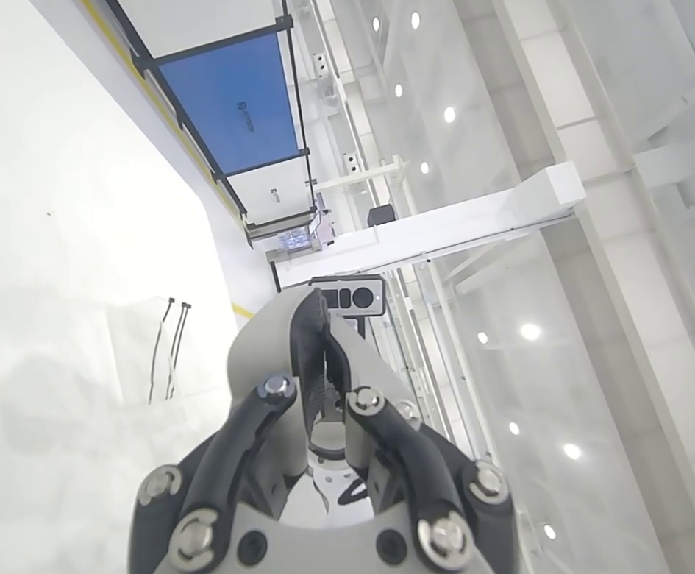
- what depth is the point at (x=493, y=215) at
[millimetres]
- Roughly 2997 millimetres
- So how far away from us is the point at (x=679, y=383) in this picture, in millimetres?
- Roughly 2470 millimetres
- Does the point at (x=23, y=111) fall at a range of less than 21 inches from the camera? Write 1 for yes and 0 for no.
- 1
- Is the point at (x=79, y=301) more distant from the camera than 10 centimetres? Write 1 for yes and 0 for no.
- 1
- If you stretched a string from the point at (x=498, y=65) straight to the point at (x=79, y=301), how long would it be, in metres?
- Roughly 4.115 metres
